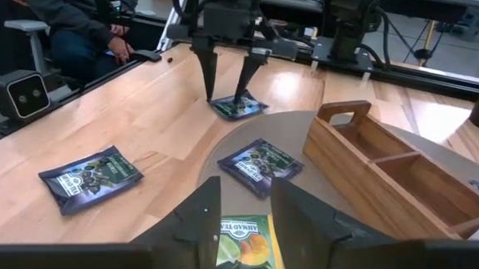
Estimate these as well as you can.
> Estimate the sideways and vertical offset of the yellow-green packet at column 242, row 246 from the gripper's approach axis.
right by 5 mm, down by 95 mm
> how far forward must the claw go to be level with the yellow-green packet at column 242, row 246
roughly 74 mm
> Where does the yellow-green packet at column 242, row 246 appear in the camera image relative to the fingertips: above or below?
below
